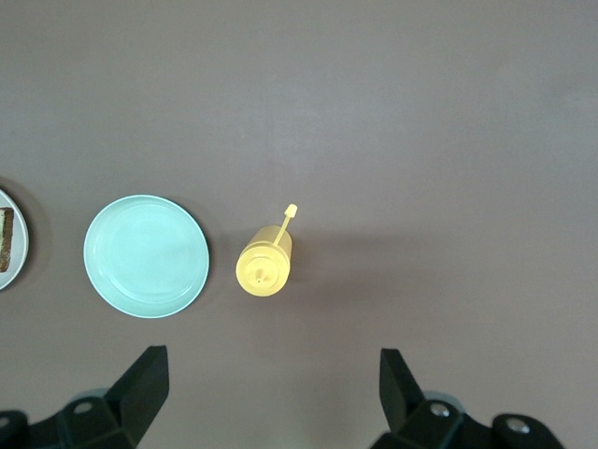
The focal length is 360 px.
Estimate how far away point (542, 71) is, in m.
0.542
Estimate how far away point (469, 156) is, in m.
0.561
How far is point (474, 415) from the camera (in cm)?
62.5
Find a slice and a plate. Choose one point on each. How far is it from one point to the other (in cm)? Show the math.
Slice: at (7, 214), depth ~ 56.8 cm
Plate: at (146, 256), depth ~ 58.3 cm
Offset across the image ~ 22.7 cm
Depth offset = 58.3 - 56.8 = 1.5 cm
Straight-line distance = sqrt(offset across the image**2 + depth offset**2) = sqrt(22.7**2 + 1.5**2) = 22.7 cm
